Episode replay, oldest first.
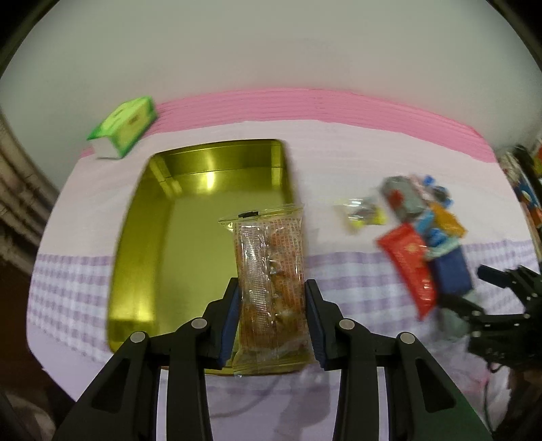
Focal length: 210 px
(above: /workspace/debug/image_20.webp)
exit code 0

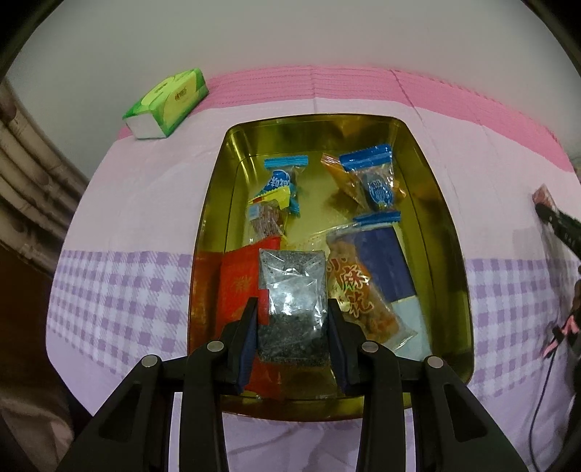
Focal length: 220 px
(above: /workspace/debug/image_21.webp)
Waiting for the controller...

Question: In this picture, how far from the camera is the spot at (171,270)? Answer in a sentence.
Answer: In camera coordinates, the spot at (171,270) has a depth of 19.0 cm.

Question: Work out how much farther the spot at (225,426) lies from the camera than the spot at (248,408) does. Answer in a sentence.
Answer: From the viewpoint, the spot at (225,426) is farther than the spot at (248,408) by approximately 2.3 cm.

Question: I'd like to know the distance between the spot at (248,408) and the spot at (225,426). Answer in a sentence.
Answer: The actual distance between the spot at (248,408) and the spot at (225,426) is close to 5.8 cm.

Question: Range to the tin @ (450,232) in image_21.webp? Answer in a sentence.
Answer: The camera is separated from the tin @ (450,232) in image_21.webp by 12.7 cm.

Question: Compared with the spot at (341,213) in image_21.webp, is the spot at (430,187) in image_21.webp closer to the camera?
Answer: yes

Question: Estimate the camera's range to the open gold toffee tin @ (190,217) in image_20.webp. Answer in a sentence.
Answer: By my estimate, the open gold toffee tin @ (190,217) in image_20.webp is 23.6 cm from the camera.

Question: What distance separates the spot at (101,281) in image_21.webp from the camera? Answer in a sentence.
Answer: The distance from the camera to the spot at (101,281) in image_21.webp is 19.5 cm.

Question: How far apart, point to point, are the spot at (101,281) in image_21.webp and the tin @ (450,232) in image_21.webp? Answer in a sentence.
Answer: The tin @ (450,232) in image_21.webp lies at a distance from the spot at (101,281) in image_21.webp of about 35.2 cm.

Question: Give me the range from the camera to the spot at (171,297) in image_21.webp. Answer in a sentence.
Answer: The spot at (171,297) in image_21.webp has a depth from the camera of 17.9 cm.

